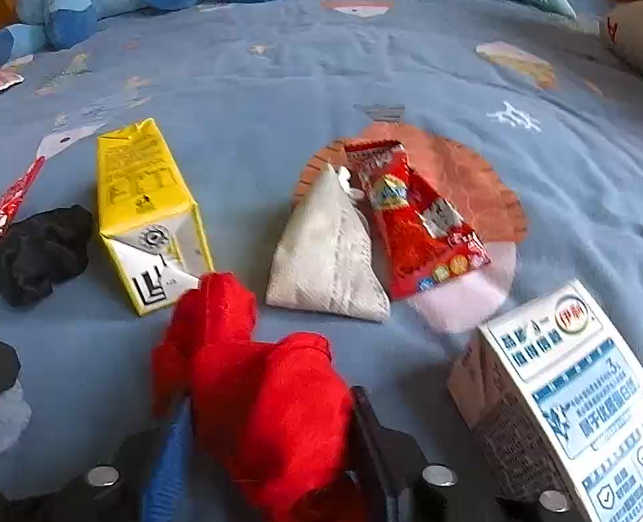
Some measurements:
<question>distance camera the red sock at column 268, row 423
[m]</question>
<answer>0.087 meters.</answer>
<question>How far off is the point at column 130, row 387 from whoever took this picture, in m?</question>
<answer>0.144 meters.</answer>
<question>Is the point at column 345, row 411 farther from the camera than the point at column 553, row 10, or is it the other way around?</question>
<answer>The point at column 553, row 10.</answer>
<question>Tell me the distance between the red sock at column 268, row 423 and the white milk box at column 586, row 423. [m]</question>
<answer>0.088 meters.</answer>
<question>What's the depth of the white milk box at column 586, row 423 in this frame, in m?</question>
<answer>0.089 meters.</answer>
<question>What's the distance to the point at column 66, row 364 from the camera position, in m?</question>
<answer>0.151 meters.</answer>
<question>Which one is farther, camera-wise: the point at column 520, row 43 or the point at column 423, row 325?</question>
<answer>The point at column 520, row 43.</answer>
<question>Say whether the point at column 59, row 432 is located less than 0.07 meters from the camera that shot this.</question>
<answer>No.</answer>
